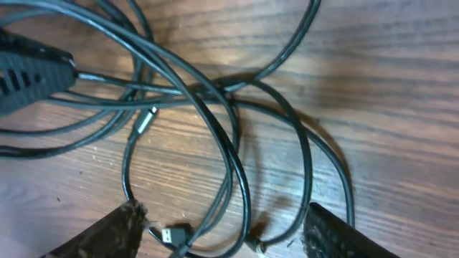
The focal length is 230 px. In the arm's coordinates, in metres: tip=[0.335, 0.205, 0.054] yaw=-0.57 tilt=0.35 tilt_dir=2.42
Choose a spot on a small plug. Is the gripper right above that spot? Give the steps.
Small plug: at (168, 235)
Where the gripper would land: (259, 150)
Offset right in the image ≈ -0.077 m
Offset up in the image ≈ -0.098 m
Image right, in the arm's axes = (cos(yaw), sin(yaw)) = (cos(-0.57), sin(-0.57)) = (0.842, -0.540)
Image up, in the arm's axes = (-sin(yaw), cos(yaw)) = (0.540, 0.842)
Move = offset right * image right + offset up * image up = -0.077 * (0.842, -0.540) + (-0.098) * (0.540, 0.842) = (-0.118, -0.041) m
Target = tip + move = (0.335, 0.205) + (-0.118, -0.041) = (0.217, 0.164) m
Distance to move = sqrt((-0.118)^2 + (-0.041)^2) = 0.125 m
Lined up (within 0.02 m)? 0.125 >= 0.02, so no
